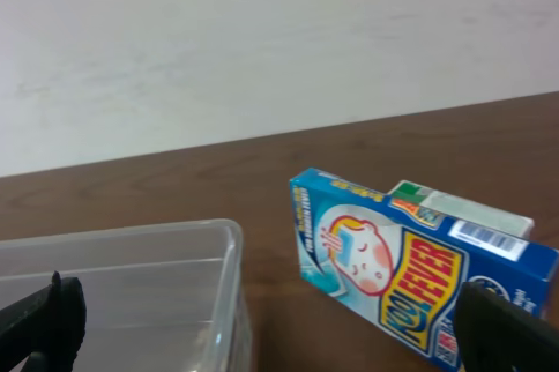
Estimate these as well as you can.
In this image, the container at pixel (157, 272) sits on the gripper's left.
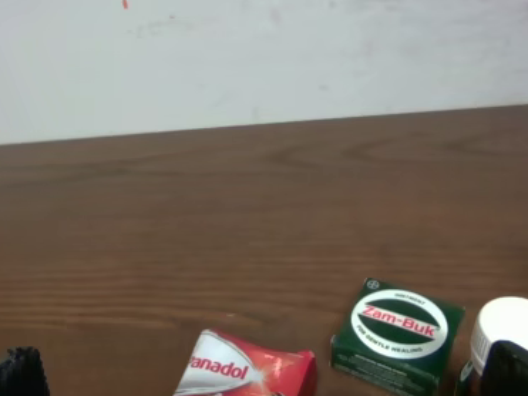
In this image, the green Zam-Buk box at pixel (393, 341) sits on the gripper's right.
